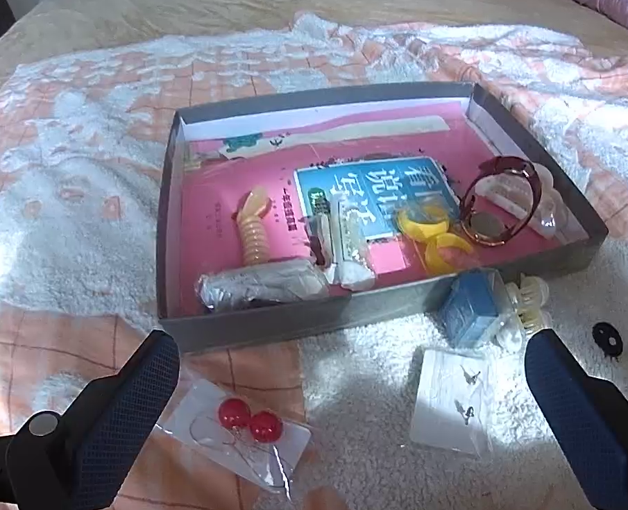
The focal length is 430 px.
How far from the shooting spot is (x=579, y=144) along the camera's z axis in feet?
1.247

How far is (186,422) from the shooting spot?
0.206m

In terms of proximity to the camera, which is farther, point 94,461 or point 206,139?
point 206,139

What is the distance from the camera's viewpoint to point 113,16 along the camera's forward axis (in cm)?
71.7

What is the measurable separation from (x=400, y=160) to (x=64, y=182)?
311mm

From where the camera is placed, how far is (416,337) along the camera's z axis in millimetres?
253

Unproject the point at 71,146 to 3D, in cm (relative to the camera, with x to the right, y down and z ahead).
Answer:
(-25.9, -10.8, 39.0)

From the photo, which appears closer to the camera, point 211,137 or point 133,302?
point 133,302

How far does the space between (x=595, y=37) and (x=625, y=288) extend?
0.728 meters

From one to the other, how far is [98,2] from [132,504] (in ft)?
3.540

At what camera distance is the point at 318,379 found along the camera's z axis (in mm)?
238

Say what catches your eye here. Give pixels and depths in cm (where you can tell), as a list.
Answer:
- orange-and-white fleece blanket (38, 208): 32.7 cm
- red earring pack (245, 420): 20.3 cm
- brown watch (496, 208): 31.6 cm
- bagged bead string (260, 284)
- small blue box (472, 312): 21.9 cm
- grey shallow box (281, 323): 23.4 cm

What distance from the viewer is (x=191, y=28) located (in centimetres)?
62.1

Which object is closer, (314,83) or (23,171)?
(23,171)

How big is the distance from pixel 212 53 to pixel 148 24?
247 millimetres

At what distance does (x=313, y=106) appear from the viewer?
38.6cm

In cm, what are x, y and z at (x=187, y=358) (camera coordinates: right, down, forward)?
(-7.6, 6.2, 24.3)

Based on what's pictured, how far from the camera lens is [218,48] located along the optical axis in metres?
0.544
